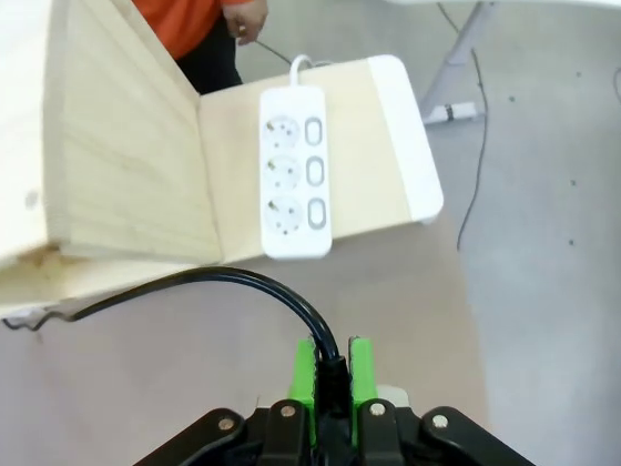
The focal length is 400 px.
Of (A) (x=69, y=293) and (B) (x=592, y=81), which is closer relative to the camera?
(A) (x=69, y=293)

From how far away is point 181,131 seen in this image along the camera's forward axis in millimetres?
365

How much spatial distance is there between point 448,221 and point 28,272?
52.3 cm

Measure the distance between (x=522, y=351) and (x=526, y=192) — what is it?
60.7 cm

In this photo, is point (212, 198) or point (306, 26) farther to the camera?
point (306, 26)

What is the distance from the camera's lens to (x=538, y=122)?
1.420m

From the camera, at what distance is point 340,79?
44.5cm

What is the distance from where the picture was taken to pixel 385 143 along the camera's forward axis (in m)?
0.433

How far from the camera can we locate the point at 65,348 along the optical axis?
0.476m

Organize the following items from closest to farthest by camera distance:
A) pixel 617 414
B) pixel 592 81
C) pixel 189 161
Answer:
pixel 189 161 < pixel 617 414 < pixel 592 81

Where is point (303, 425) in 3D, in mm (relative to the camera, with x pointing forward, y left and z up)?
(96, 2, -50)

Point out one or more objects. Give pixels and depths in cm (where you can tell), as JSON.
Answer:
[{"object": "cable", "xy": [215, 274]}, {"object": "white power strip", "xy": [294, 171], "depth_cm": 39.4}]

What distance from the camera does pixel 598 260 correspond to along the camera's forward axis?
1.339 meters

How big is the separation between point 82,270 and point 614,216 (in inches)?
71.53

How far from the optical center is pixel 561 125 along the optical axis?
1414 millimetres

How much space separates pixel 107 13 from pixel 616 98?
203.0 cm

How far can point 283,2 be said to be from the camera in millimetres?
1546

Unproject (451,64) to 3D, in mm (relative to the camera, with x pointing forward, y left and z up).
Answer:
(979, -377, 460)
